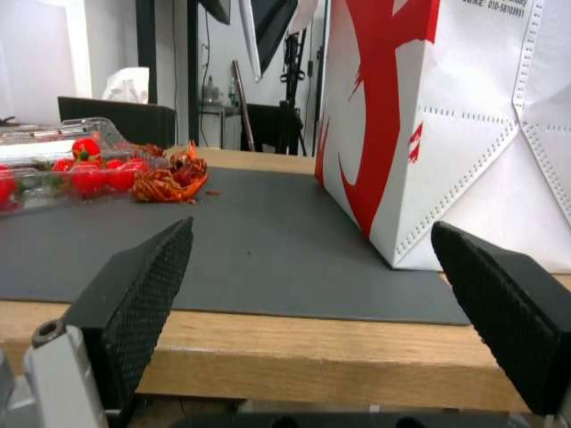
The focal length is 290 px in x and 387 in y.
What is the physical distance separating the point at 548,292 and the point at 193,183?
35.2 centimetres

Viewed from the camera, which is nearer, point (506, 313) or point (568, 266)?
point (506, 313)

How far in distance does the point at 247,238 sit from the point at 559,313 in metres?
0.22

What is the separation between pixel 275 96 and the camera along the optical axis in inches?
111.17

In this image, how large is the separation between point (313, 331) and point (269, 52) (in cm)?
130.7

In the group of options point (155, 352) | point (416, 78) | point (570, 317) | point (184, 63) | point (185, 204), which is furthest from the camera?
point (184, 63)

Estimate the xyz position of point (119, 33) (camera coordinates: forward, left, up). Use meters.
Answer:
(0.849, 0.499, 0.403)

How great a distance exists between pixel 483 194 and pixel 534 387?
7.41 inches

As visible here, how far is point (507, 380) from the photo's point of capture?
0.14m

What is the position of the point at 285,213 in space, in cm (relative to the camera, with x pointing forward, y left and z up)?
(33.5, 0.1, 0.0)

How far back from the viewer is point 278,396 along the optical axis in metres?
0.14

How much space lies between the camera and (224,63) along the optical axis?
271.1 cm

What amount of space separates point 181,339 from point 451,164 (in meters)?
0.21

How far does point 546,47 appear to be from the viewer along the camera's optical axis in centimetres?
21.7

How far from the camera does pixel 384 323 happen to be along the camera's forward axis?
16.8cm

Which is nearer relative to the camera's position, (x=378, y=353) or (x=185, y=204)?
(x=378, y=353)

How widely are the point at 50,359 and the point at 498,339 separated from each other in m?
0.12

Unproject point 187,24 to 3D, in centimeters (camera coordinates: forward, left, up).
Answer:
(124.2, 43.0, 61.6)

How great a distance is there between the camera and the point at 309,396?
0.14 meters

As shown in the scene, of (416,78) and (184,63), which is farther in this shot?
(184,63)

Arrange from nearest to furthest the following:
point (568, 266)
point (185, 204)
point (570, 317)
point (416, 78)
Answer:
point (570, 317) < point (416, 78) < point (568, 266) < point (185, 204)

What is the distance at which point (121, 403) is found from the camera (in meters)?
0.07

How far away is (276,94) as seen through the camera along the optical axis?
2822 millimetres
